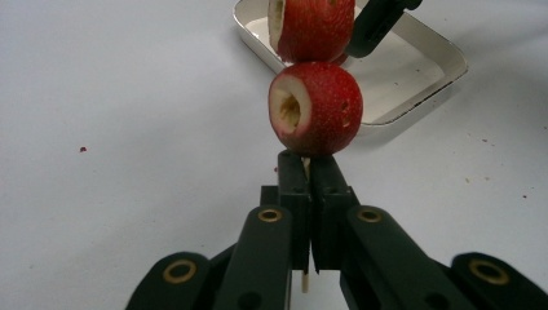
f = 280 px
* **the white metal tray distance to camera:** 0.235 m.
